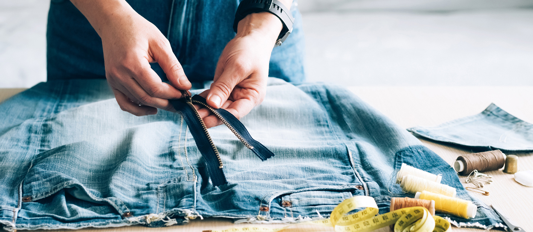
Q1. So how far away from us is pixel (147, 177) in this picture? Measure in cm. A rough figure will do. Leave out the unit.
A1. 51

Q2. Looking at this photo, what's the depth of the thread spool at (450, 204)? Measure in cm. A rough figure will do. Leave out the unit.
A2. 47

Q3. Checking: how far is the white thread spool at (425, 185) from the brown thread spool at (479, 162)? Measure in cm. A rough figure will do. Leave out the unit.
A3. 10

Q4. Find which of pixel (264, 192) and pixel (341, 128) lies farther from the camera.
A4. pixel (341, 128)

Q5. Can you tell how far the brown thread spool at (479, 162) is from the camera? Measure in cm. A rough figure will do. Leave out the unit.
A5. 55

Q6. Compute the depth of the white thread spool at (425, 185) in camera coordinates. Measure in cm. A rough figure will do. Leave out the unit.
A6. 50

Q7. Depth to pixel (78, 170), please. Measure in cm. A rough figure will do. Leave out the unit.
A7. 51

